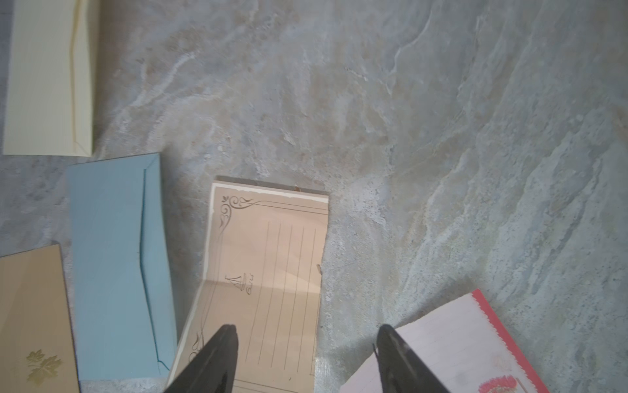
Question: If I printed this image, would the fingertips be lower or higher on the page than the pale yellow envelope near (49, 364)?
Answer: Higher.

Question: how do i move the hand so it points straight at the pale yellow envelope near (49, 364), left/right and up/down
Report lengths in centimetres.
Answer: Left: 28.3 cm and down: 16.3 cm.

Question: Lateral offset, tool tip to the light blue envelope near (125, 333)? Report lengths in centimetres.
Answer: Left: 19.4 cm.

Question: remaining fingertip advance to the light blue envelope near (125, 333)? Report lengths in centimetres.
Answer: 9.1 cm.

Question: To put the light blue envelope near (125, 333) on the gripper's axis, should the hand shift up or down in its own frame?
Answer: Down.

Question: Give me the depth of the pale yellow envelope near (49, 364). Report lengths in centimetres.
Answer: 24.1 cm.

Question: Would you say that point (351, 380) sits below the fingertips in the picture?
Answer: Yes.

